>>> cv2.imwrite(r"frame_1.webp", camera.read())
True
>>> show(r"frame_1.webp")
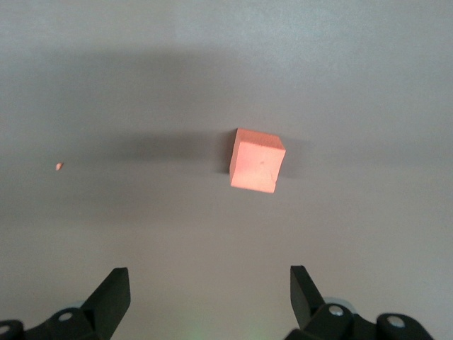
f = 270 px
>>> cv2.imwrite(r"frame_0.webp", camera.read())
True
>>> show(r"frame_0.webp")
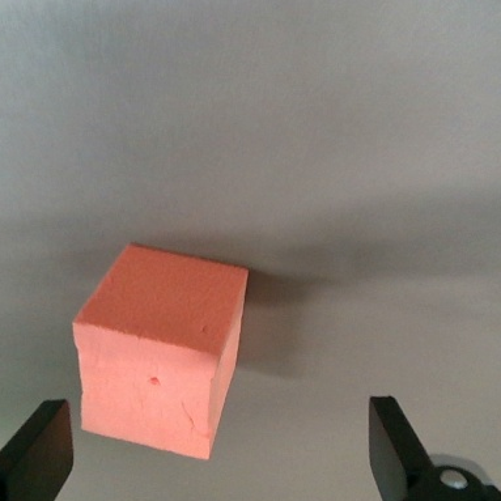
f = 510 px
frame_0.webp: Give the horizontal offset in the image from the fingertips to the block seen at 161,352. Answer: Left by 0.9 inches
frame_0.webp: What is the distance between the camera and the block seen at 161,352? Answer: 7.1 inches
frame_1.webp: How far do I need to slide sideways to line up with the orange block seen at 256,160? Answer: Right by 1.9 inches
